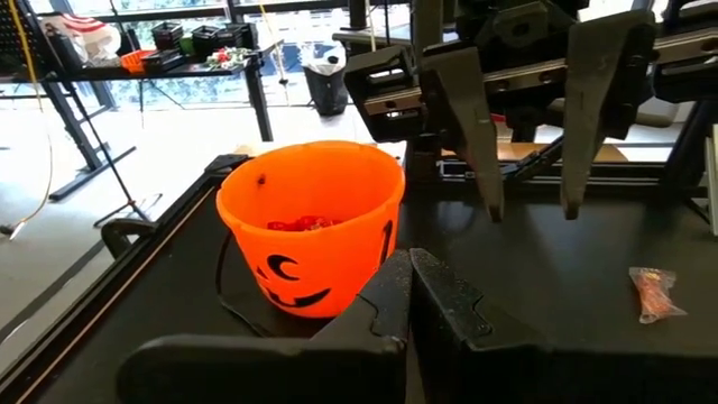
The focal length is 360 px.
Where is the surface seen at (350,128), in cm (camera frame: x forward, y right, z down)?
(290.5, -9.4, -61.6)

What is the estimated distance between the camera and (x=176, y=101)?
345.5 cm

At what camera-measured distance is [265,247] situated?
0.299 metres

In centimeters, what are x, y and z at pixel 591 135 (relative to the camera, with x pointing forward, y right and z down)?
(14.4, 9.2, -2.8)

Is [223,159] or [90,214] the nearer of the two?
[223,159]

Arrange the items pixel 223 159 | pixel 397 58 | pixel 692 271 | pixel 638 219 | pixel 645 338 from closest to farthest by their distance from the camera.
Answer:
1. pixel 397 58
2. pixel 645 338
3. pixel 692 271
4. pixel 638 219
5. pixel 223 159

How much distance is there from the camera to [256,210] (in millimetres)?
400

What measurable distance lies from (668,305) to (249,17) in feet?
11.379

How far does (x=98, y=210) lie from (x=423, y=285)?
2627mm

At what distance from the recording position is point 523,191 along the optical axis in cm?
54.4

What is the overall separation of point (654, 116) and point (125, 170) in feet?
9.681

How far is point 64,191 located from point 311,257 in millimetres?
2776

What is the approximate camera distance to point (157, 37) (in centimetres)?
186.4

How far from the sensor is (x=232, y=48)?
1.878m

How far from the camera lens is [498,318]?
0.064m

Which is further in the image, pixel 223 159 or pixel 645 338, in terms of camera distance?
pixel 223 159

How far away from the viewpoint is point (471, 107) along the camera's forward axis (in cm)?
16.5

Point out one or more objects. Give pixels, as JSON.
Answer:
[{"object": "orange cup", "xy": [311, 229]}]
